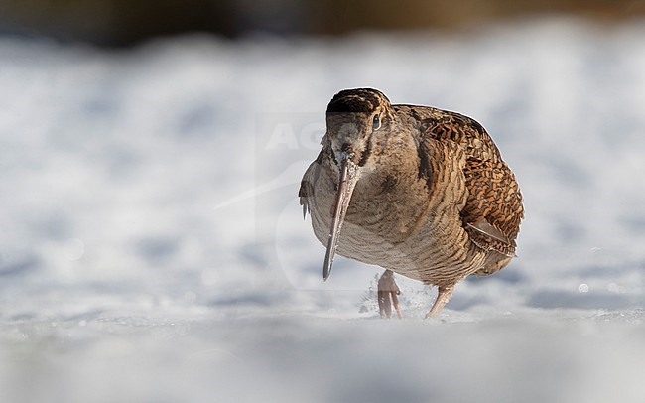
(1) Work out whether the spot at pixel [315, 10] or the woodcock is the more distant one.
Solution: The spot at pixel [315, 10]
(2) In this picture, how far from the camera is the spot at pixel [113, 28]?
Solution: About 77.2 cm
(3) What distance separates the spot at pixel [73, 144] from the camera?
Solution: About 80.4 cm
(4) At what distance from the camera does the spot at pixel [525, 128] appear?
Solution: About 74.0 cm
